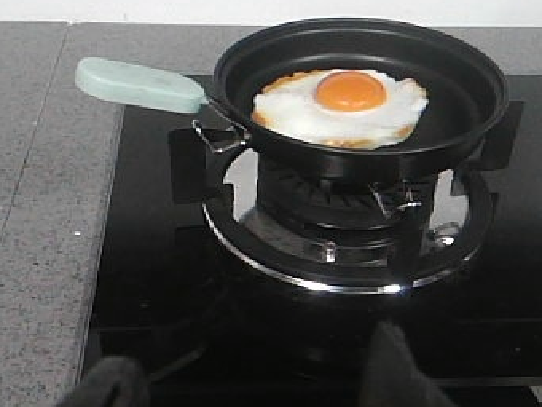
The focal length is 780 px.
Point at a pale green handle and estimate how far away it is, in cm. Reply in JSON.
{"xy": [112, 80], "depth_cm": 37.3}
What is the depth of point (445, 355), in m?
0.395
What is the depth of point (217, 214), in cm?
45.9
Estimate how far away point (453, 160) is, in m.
0.402
